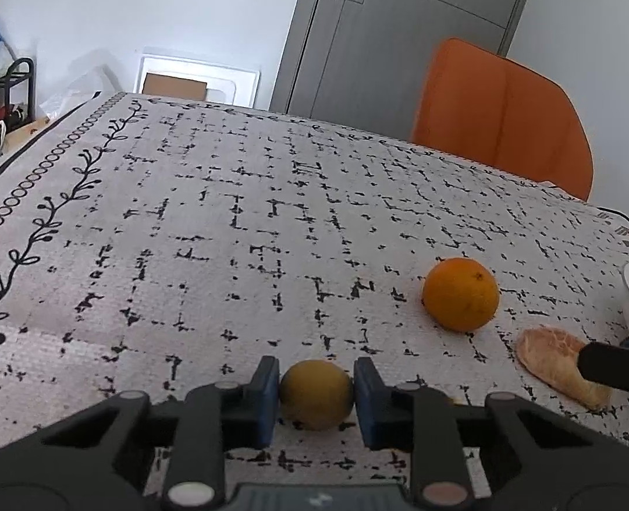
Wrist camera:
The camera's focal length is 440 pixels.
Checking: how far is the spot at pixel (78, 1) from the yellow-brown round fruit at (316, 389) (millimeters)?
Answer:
About 1760 millimeters
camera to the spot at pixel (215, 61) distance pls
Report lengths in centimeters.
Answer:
About 149.2 centimeters
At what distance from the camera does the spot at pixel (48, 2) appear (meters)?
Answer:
About 1.228 meters
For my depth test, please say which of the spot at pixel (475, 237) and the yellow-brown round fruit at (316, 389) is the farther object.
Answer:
The spot at pixel (475, 237)
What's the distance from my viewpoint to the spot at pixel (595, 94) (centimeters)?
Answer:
About 108.7 centimeters
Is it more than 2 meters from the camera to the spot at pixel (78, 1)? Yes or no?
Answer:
No
